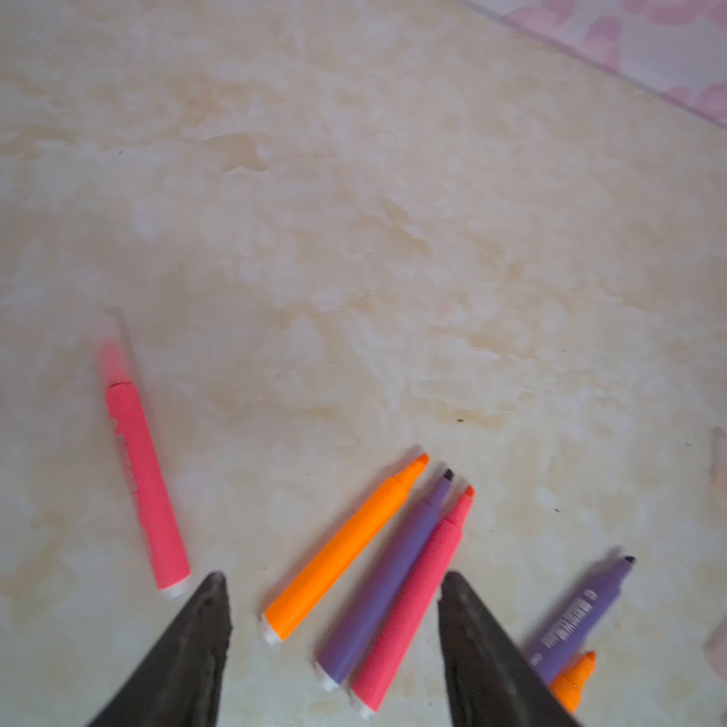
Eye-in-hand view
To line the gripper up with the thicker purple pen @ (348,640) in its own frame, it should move 10 mm to the right and 116 mm down.
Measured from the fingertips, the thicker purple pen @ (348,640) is 132 mm away.
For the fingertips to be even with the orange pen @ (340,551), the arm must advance 86 mm.
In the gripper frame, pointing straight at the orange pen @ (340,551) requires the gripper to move down.
